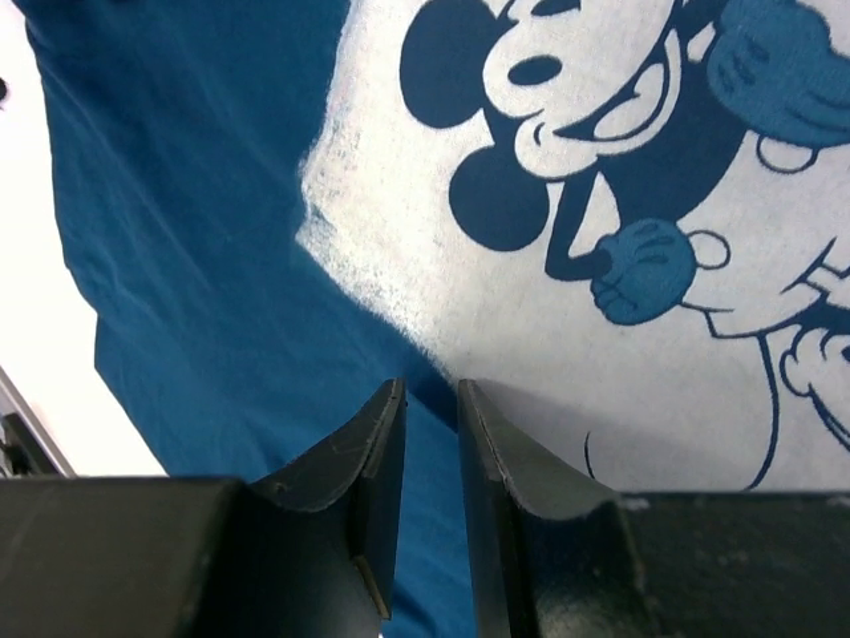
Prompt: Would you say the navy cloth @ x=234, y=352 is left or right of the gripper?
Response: Left

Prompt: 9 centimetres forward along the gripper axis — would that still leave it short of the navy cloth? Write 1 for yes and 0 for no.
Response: 0

